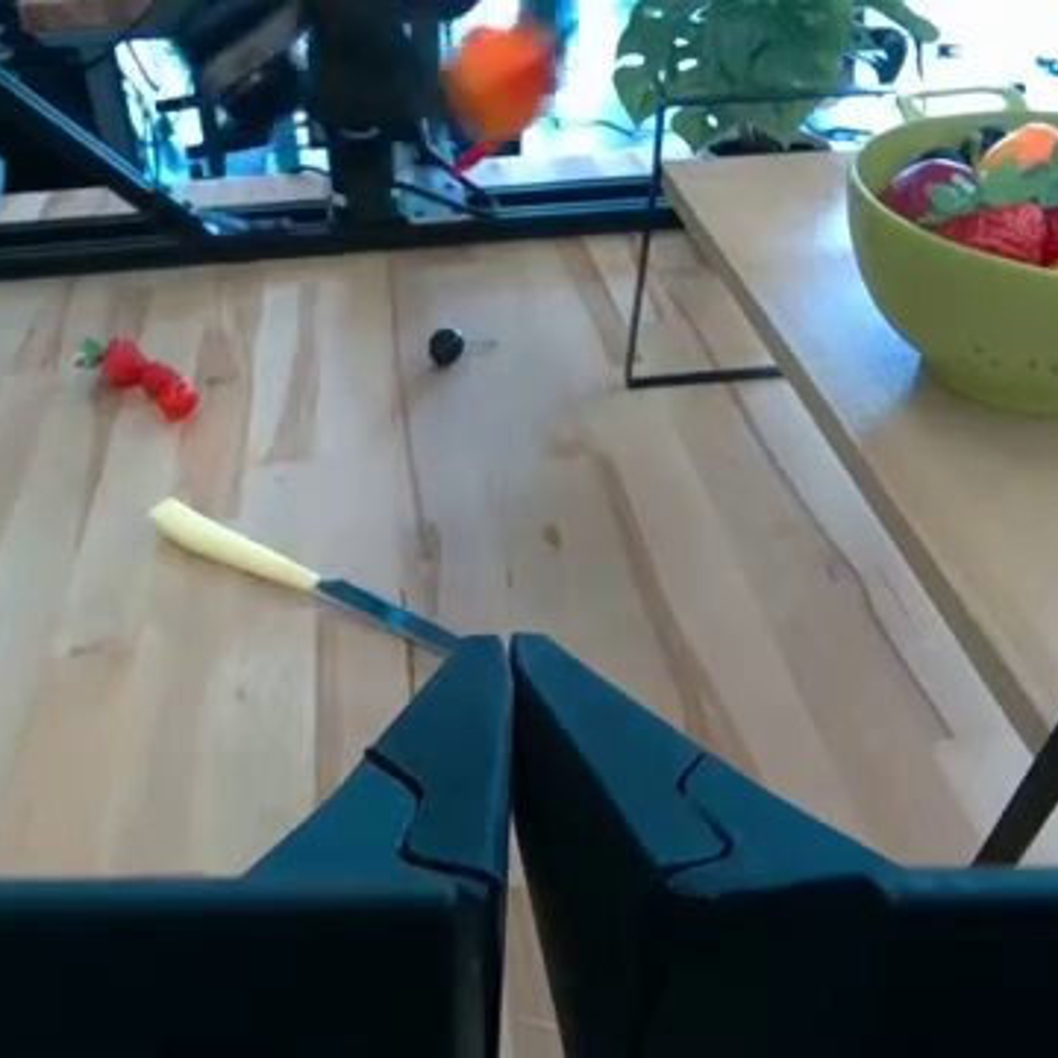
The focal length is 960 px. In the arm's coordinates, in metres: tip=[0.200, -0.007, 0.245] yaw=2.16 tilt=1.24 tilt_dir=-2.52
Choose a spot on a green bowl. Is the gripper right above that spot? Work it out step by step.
Green bowl: pixel (1047, 342)
Spot straight below the gripper: below the image
Error right in the image ≈ 0.174 m
Error up in the image ≈ 0.189 m
Image right, in the arm's axes = (cos(yaw), sin(yaw)) = (cos(2.16), sin(2.16)) = (-0.556, 0.831)
Image up, in the arm's axes = (-sin(yaw), cos(yaw)) = (-0.831, -0.556)
Move = error right * image right + error up * image up = 0.174 * (-0.556, 0.831) + 0.189 * (-0.831, -0.556) = (-0.254, 0.040) m
New position = tip + move = (0.200, -0.007) + (-0.254, 0.040) = (-0.054, 0.033) m
Length of the move = sqrt((-0.254)^2 + 0.040^2) = 0.257 m
Lined up (within 0.02 m)? 0.257 >= 0.02, so no
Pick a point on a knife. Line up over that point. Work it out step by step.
Knife: pixel (198, 533)
Spot straight below the gripper: below the image
Error right in the image ≈ -0.157 m
Error up in the image ≈ 0.320 m
Image right, in the arm's axes = (cos(yaw), sin(yaw)) = (cos(2.16), sin(2.16)) = (-0.556, 0.831)
Image up, in the arm's axes = (-sin(yaw), cos(yaw)) = (-0.831, -0.556)
Move = error right * image right + error up * image up = -0.157 * (-0.556, 0.831) + 0.320 * (-0.831, -0.556) = (-0.179, -0.308) m
New position = tip + move = (0.200, -0.007) + (-0.179, -0.308) = (0.021, -0.315) m
Length of the move = sqrt((-0.179)^2 + (-0.308)^2) = 0.356 m
Lined up before moving (within 0.02 m)? 0.356 >= 0.02, so no
